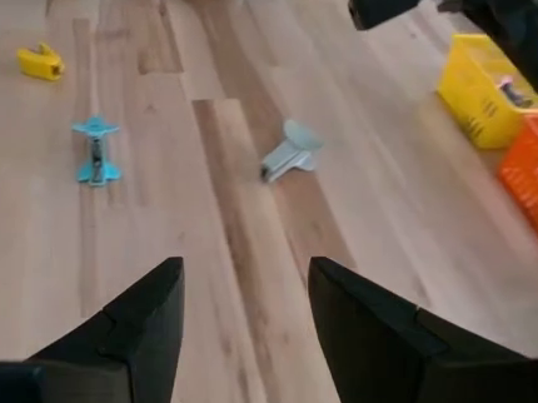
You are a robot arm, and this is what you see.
### Which way is the yellow basket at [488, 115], left or right of the gripper jaws?
Right

### how far forward must the claw go to be level with the yellow basket
Give it in cm.
~26.6 centimetres

